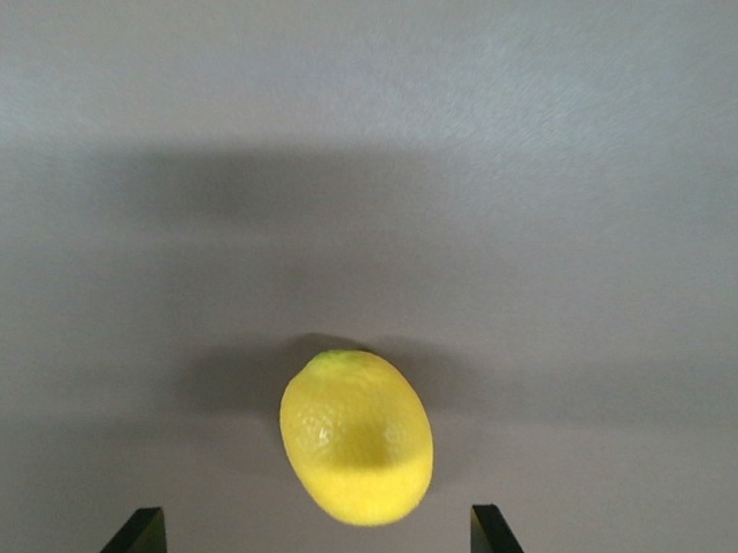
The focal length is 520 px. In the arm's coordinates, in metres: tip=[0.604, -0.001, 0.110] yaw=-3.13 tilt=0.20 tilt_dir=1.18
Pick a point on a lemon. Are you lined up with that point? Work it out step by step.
Lemon: at (357, 455)
Going straight down, the gripper lands at: (337, 422)
Offset right in the image ≈ 0.009 m
Offset up in the image ≈ -0.012 m
Image right, in the arm's axes = (cos(yaw), sin(yaw)) = (cos(-3.13), sin(-3.13)) = (-1.000, -0.012)
Image up, in the arm's axes = (-sin(yaw), cos(yaw)) = (0.012, -1.000)
Move = offset right · image right + offset up · image up = 0.009 · (-1.000, -0.012) + (-0.012) · (0.012, -1.000) = (-0.009, 0.012) m
New position = tip + move = (0.604, -0.001) + (-0.009, 0.012) = (0.595, 0.011) m
Distance to move = √((-0.009)² + 0.012²) = 0.015 m
Lined up (within 0.02 m)? 0.015 < 0.02, so yes
